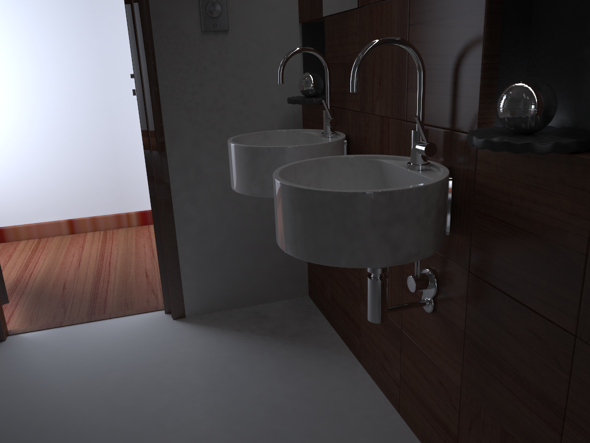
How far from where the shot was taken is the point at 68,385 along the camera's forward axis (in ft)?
6.27

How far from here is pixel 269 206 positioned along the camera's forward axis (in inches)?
92.6

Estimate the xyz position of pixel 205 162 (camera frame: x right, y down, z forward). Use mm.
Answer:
(-388, -253, 2212)

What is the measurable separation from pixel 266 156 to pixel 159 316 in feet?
3.79

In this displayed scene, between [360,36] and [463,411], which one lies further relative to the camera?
[360,36]

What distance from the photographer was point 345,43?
1718 mm

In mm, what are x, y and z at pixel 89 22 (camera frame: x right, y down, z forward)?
(-1338, -1293, 3327)

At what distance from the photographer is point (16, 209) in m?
3.51

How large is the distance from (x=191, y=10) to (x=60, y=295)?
5.26ft

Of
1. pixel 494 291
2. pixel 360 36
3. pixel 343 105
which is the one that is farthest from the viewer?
pixel 343 105

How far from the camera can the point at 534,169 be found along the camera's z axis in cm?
96

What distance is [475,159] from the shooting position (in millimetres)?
1123

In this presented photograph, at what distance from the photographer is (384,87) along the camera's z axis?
4.90ft

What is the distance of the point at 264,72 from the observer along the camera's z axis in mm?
2179

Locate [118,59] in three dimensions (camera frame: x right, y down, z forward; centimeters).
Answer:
(-118, -109, 344)

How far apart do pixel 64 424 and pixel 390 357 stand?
3.63ft

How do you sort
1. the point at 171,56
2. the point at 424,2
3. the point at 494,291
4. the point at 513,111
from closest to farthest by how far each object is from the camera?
the point at 513,111 → the point at 494,291 → the point at 424,2 → the point at 171,56

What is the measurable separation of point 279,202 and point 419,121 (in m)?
0.37

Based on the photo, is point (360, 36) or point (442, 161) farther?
point (360, 36)

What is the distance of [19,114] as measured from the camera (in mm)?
3357

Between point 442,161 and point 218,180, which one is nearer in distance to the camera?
point 442,161

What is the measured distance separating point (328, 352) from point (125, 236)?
6.70 feet

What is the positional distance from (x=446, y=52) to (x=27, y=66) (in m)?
3.02
